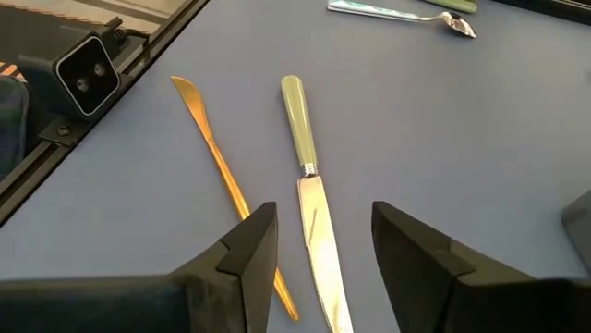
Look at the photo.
Input: To point the jaws dead-on at the silver utensil at (456, 24), how much should they move horizontally and vertically in the gripper frame?
Output: Right: 199 mm; up: 91 mm
Input: What movement along the gripper's own three axes takes its tips to the shiny gold-toned knife at (189, 92)?
Output: Left: 102 mm; up: 23 mm; forward: 170 mm
Input: tcp to the silver utensil at (456, 24) along the approach axis, how far
Output: 330 mm
